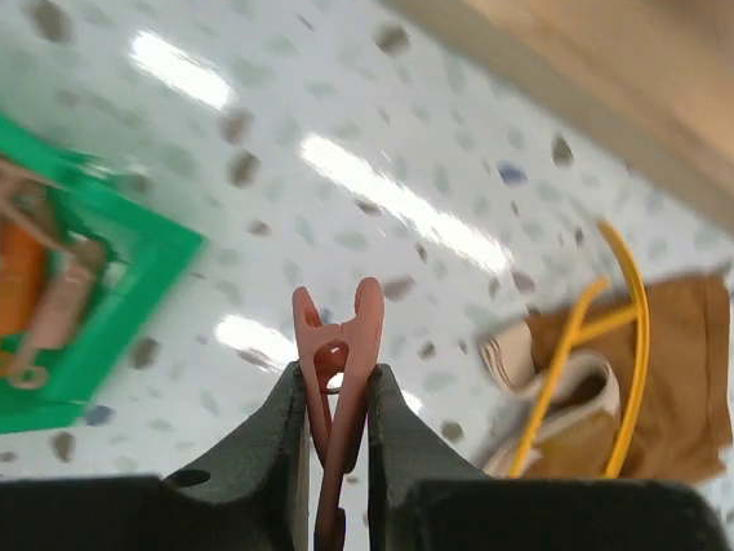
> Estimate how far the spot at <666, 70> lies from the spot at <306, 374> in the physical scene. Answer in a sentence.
The real-world distance between the spot at <306, 374> and the spot at <666, 70> is approximately 332 millimetres.
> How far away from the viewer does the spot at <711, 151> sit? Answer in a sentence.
Measured from the camera, the spot at <711, 151> is 292 millimetres away.
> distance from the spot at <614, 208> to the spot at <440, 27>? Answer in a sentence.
The actual distance between the spot at <614, 208> and the spot at <440, 27> is close to 173 millimetres.
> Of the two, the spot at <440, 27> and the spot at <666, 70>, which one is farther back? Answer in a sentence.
Between the spot at <440, 27> and the spot at <666, 70>, the more distant from the lens is the spot at <666, 70>.
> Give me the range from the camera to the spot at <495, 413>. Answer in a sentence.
From where the picture was taken, the spot at <495, 413> is about 355 millimetres away.
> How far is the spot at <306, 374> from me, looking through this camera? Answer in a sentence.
Seen from the camera, the spot at <306, 374> lies at a depth of 128 millimetres.
